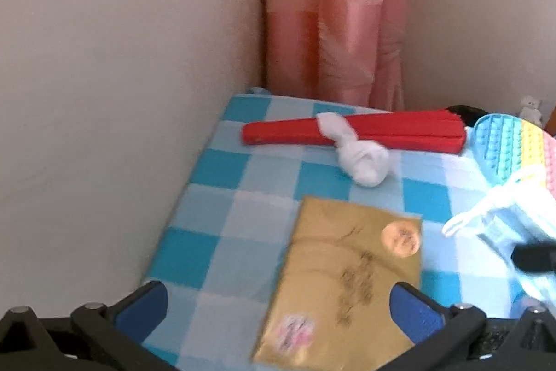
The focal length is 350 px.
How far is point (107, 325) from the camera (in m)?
0.082
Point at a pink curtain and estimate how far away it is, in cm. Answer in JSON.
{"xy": [347, 9], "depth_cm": 40.2}
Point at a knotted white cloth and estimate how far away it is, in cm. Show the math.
Pixel: (363, 161)
Opposite edges: (317, 126), (386, 177)
Size in pixels = √((386 − 317)² + (177 − 126)²) = 86 px
Real size ≈ 9.0 cm
Depth = focal length × real size ÷ size in pixels = 350 × 9.0 ÷ 86 = 36.6 cm
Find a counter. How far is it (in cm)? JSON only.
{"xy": [214, 189], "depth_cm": 34.3}
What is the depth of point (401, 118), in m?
0.397
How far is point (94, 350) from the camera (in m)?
0.074
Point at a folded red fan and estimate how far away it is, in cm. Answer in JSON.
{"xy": [361, 129], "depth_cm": 38.7}
